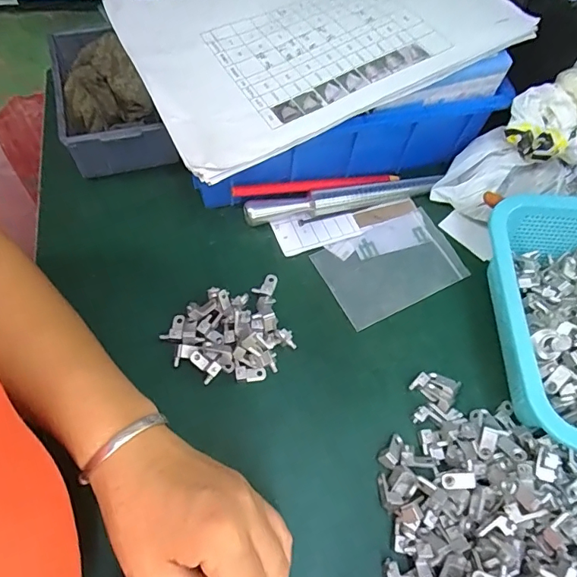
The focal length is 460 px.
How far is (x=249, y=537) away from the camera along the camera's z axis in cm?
23.2

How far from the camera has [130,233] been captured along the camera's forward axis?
0.399 metres

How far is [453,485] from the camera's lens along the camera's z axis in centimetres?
30.4

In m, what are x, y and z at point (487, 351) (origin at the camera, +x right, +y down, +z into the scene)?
(0.162, 0.051, 0.370)

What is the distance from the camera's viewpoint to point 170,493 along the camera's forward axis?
231 millimetres

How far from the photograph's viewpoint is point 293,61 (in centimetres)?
36.4

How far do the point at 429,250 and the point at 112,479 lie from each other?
311 mm

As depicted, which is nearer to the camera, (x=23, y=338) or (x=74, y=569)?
(x=74, y=569)

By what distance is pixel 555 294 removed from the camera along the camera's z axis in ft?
1.167

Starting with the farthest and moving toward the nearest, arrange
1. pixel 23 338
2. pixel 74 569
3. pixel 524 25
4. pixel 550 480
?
pixel 524 25 → pixel 550 480 → pixel 23 338 → pixel 74 569

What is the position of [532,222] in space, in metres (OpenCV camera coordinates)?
(0.195, -0.053, 0.364)

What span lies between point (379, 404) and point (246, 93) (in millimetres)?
259

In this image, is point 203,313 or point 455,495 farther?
point 203,313

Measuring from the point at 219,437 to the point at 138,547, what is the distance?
4.16 inches

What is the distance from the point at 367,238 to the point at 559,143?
0.165 m

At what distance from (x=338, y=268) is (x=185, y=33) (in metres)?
0.236

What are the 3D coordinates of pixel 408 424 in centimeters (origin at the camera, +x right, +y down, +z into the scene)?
(9.0, 10.1, 33.9)

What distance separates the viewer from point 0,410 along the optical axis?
0.209m

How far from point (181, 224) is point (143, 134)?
0.268 ft

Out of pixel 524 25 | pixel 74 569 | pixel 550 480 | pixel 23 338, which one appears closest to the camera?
pixel 74 569

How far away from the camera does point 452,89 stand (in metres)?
0.371

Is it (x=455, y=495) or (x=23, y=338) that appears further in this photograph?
(x=455, y=495)

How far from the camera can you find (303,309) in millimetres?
375
